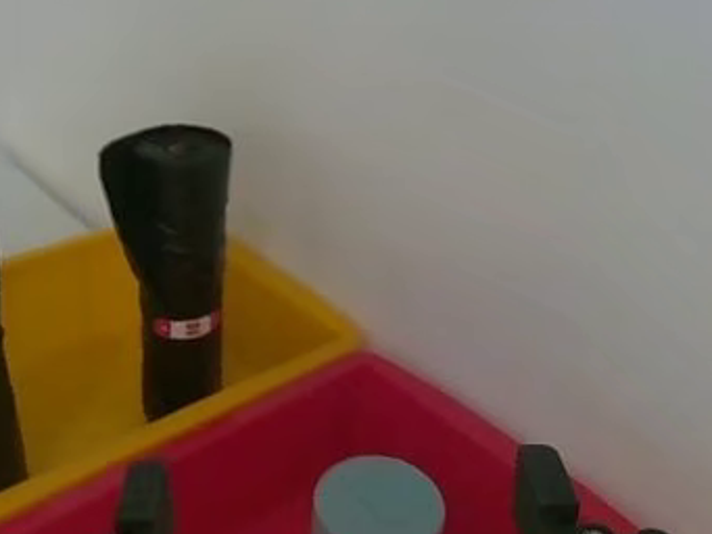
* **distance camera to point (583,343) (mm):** 335
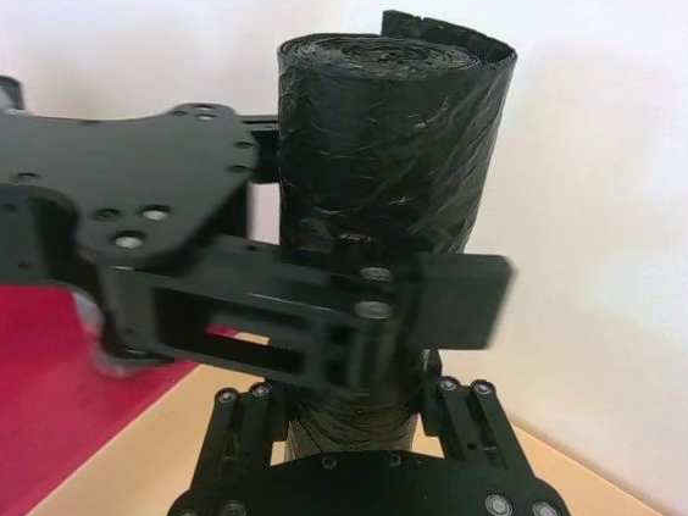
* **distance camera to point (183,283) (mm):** 77
